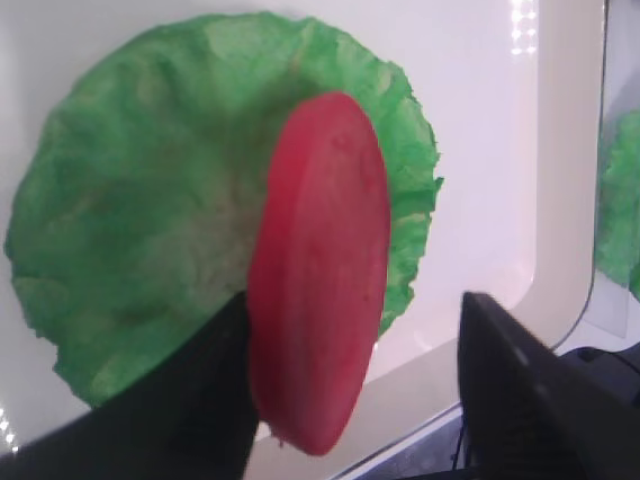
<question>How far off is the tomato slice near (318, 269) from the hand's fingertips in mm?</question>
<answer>About 15 mm</answer>
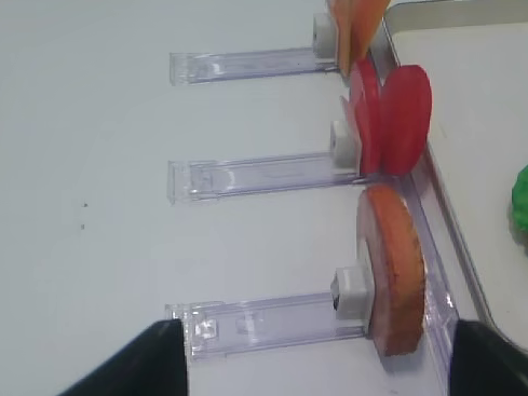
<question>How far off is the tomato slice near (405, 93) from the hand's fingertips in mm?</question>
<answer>About 276 mm</answer>
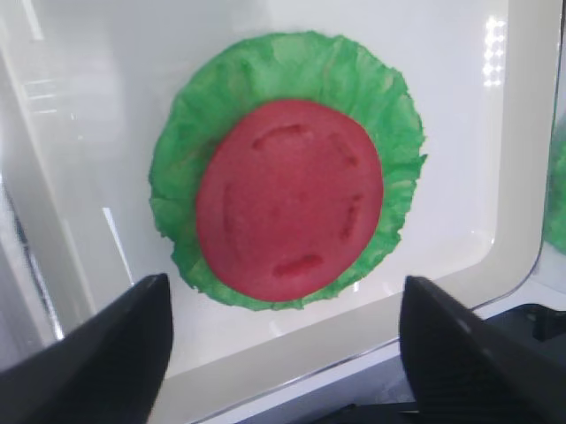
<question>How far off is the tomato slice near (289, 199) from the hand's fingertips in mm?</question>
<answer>About 59 mm</answer>
